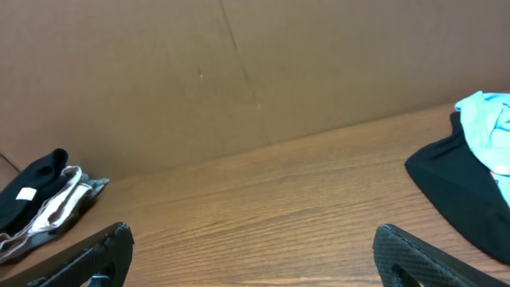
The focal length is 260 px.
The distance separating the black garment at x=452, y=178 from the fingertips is 14.8 in.
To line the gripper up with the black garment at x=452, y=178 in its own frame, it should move 10.7 in to the right and 4.7 in down.
